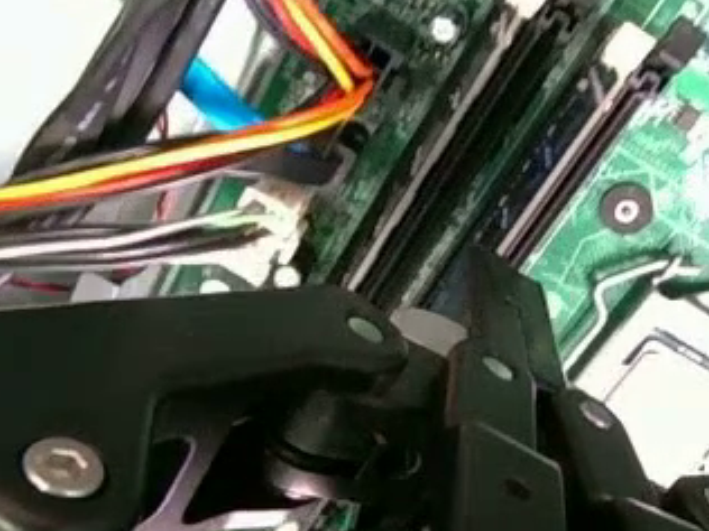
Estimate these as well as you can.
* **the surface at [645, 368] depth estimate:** 0.205 metres
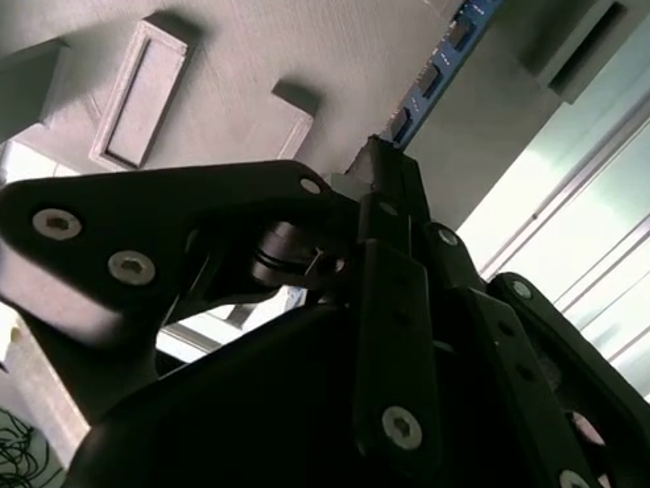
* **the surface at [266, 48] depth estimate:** 0.175 metres
